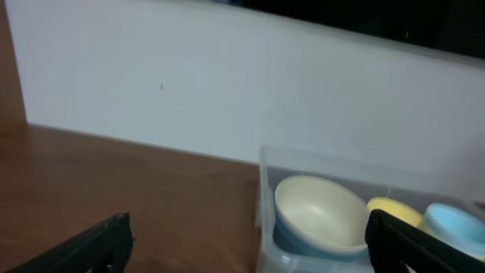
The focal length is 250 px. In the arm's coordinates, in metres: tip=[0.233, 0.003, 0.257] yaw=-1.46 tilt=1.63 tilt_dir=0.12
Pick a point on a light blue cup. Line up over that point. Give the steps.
Light blue cup: pixel (457, 226)
Where the gripper would land: below the picture
Error right in the picture ~ 0.340 m
Error up in the picture ~ 0.200 m
Picture right, in the arm's axes = (cos(yaw), sin(yaw)) = (cos(-1.46), sin(-1.46)) = (0.111, -0.994)
Picture up, in the arm's axes = (-sin(yaw), cos(yaw)) = (0.994, 0.111)
Move = error right * picture right + error up * picture up = 0.340 * (0.111, -0.994) + 0.200 * (0.994, 0.111) = (0.237, -0.316) m
Target = tip + move = (0.233, 0.003) + (0.237, -0.316) = (0.470, -0.313) m
Distance to move = sqrt(0.237**2 + (-0.316)**2) = 0.395 m
Lined up before the move (within 0.02 m)? 0.395 >= 0.02, so no
